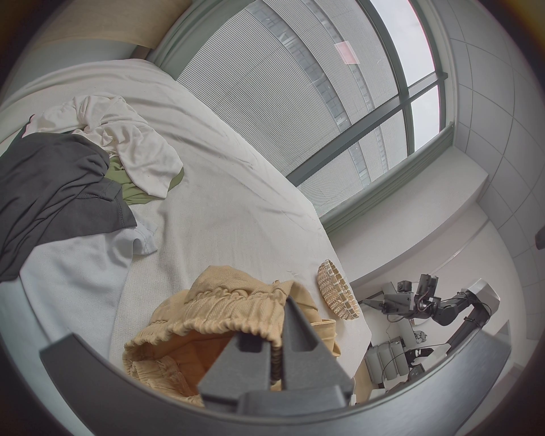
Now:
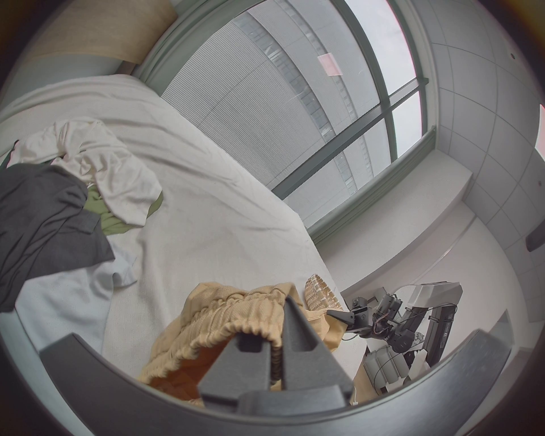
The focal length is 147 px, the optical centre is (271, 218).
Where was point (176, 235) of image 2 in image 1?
[197, 209]
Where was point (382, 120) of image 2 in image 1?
[400, 112]
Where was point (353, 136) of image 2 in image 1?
[369, 126]
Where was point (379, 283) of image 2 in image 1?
[388, 277]
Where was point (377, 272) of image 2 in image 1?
[386, 266]
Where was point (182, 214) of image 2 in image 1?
[202, 190]
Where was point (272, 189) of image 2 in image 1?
[286, 176]
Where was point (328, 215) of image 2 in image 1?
[341, 206]
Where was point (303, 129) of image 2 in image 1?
[318, 116]
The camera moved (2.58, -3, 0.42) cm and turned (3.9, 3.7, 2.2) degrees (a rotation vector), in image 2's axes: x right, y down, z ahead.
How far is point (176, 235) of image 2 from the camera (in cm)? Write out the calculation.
Match in image 1: (197, 209)
Lens distortion: too large to triangulate
Depth by eye ≈ 28.7 cm
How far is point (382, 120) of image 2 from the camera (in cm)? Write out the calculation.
Match in image 1: (400, 112)
Lens distortion: too large to triangulate
Depth by eye ≈ 118.9 cm
